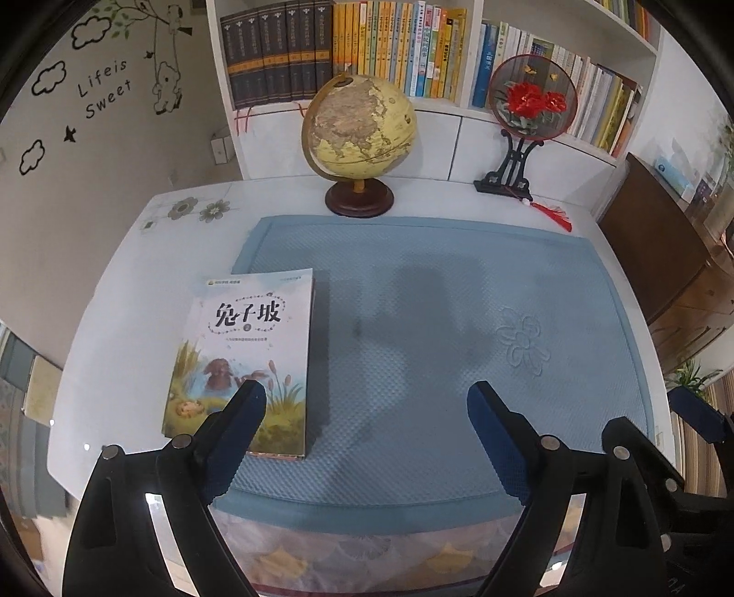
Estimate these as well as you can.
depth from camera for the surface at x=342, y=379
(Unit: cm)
34.3 cm
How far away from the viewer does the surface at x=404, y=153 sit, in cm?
40.9 cm
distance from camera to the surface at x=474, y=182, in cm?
60.8 cm
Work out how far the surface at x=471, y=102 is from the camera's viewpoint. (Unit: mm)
471 mm
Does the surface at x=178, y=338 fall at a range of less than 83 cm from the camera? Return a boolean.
true
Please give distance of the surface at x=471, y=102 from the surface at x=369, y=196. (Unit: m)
0.330 m
